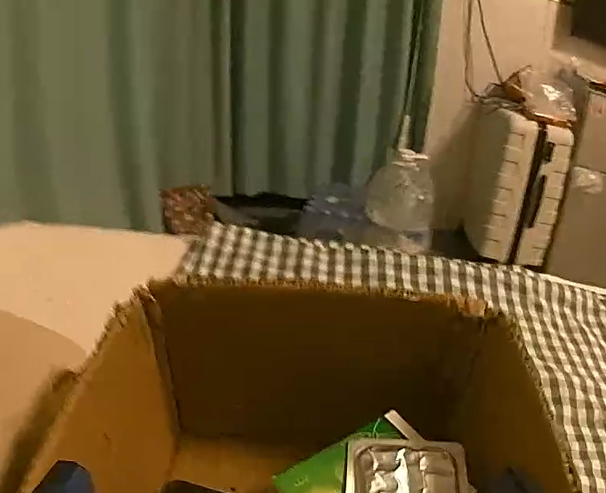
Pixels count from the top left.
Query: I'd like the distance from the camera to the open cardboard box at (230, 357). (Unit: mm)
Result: 273 millimetres.
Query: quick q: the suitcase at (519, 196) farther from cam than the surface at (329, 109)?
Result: No.
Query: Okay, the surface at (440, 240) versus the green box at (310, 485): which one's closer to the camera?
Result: The green box at (310, 485).
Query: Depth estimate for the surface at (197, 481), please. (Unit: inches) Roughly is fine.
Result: 11 inches.
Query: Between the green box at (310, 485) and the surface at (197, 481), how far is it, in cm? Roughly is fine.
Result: 9 centimetres.
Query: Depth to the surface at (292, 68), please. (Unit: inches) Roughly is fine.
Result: 76 inches.
